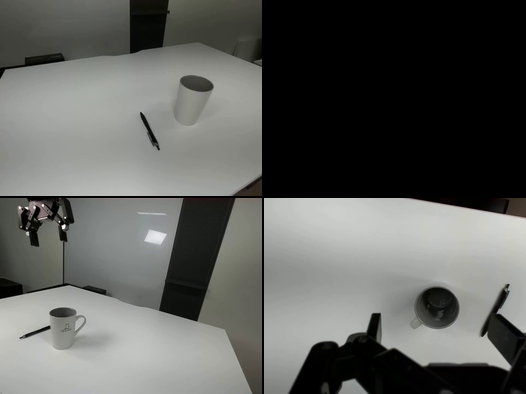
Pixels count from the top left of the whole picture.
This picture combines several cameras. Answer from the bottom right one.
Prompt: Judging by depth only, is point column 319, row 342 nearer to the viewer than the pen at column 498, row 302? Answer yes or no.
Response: No

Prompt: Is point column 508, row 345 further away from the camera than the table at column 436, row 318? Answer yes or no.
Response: No

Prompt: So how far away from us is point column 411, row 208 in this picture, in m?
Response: Approx. 0.476 m

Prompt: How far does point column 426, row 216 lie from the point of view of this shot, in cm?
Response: Approx. 47.1 cm

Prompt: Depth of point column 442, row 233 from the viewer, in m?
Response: Approx. 0.469 m

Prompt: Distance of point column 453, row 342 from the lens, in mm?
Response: Approx. 513 mm

